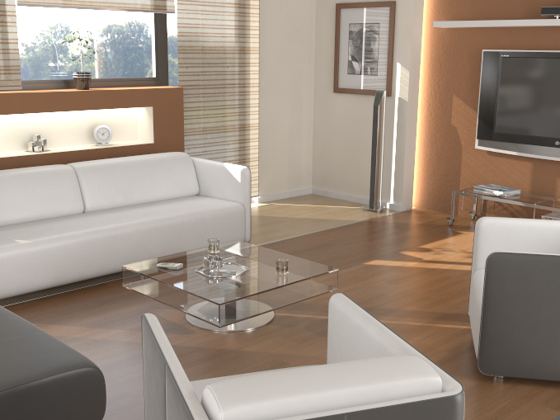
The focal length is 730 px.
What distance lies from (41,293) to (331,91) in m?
4.03

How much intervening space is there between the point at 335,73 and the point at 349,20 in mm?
541

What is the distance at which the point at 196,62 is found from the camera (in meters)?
6.69

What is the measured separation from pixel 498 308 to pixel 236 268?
154 cm

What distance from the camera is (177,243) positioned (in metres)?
5.24

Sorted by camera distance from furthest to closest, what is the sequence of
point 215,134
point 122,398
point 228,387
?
point 215,134 → point 122,398 → point 228,387

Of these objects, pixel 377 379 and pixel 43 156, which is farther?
pixel 43 156

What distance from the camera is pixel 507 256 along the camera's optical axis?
10.9 ft

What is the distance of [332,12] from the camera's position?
751cm

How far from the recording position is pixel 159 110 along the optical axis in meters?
6.39

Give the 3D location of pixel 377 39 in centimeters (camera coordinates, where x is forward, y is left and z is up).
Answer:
(715, -94, 165)

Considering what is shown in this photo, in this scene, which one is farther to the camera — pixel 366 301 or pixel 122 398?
pixel 366 301

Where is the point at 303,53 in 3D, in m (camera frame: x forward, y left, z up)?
(7.64, -0.24, 1.62)

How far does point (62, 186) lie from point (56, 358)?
2.52m

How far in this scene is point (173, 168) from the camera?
5.88 m

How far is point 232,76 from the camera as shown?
7.01 metres

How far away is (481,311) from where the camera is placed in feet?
11.4

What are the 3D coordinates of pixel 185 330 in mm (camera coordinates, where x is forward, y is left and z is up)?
(4106, 530, -679)

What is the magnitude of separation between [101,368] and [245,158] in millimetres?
3945

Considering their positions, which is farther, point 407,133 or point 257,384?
point 407,133

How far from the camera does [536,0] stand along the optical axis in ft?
20.4

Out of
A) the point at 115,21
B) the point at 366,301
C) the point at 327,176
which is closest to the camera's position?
the point at 366,301

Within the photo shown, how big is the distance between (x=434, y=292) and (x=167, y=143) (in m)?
2.87
